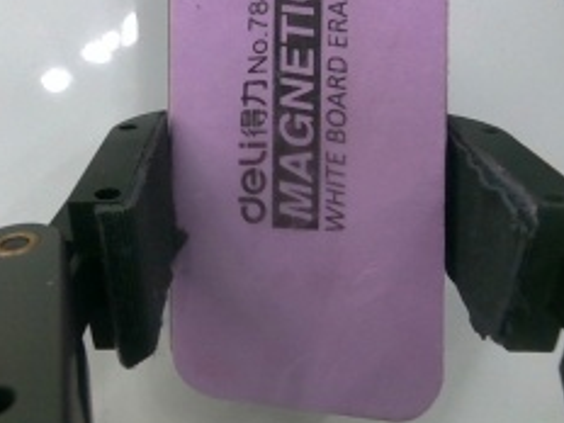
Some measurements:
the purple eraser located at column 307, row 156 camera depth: 101 mm
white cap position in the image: no white cap in this image
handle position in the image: not in this picture
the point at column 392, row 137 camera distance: 99 mm
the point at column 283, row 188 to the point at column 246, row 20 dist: 33 mm
